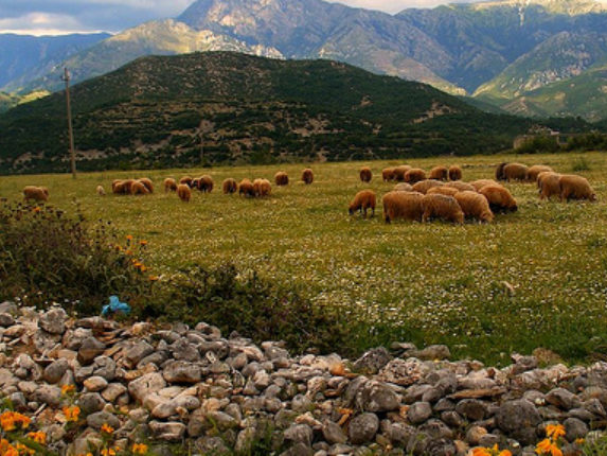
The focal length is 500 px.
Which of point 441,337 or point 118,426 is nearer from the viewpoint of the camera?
point 118,426

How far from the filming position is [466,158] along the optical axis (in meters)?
67.6

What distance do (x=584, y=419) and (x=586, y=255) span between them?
845 centimetres

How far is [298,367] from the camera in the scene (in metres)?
7.25

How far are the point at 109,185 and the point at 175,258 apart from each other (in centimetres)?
3571

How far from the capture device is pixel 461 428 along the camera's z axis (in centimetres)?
547

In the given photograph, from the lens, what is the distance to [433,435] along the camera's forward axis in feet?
17.4

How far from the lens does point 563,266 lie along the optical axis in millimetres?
11511

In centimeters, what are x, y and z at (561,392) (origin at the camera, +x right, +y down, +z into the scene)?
(296, 189, 548)

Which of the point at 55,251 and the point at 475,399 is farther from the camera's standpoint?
the point at 55,251

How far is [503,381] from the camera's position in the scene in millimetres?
6160

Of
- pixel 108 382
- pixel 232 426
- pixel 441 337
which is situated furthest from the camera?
pixel 441 337

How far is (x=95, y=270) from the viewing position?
10021 mm

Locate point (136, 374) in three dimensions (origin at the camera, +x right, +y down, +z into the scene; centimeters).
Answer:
(-235, 207, 717)

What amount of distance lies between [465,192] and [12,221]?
52.7ft

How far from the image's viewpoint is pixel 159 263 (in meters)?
14.8

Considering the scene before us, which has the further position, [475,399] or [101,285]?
[101,285]

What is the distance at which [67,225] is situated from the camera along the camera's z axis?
1473cm

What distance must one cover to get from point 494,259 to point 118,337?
30.5ft

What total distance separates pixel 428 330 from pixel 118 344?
5184 mm

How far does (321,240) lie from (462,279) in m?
6.72

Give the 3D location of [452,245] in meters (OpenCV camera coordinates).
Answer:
(4.59, 0.54, 14.90)

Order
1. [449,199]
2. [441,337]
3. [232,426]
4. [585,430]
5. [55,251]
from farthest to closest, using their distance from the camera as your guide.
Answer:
[449,199] > [55,251] > [441,337] > [232,426] > [585,430]
